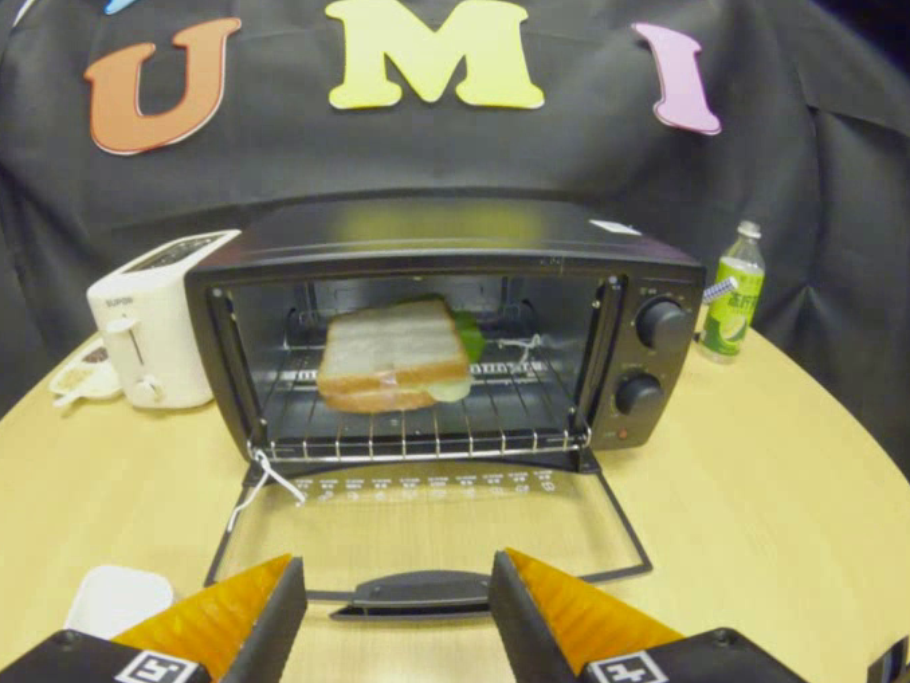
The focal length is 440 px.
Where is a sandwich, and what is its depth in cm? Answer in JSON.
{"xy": [393, 365], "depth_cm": 25.8}
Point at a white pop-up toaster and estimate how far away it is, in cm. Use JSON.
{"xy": [137, 301], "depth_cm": 30.7}
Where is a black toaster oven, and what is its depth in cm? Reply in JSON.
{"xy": [572, 291], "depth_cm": 27.0}
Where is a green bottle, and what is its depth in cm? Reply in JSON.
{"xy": [740, 265], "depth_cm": 35.0}
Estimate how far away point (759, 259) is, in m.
0.342
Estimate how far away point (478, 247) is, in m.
0.210
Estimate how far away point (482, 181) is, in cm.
56.9
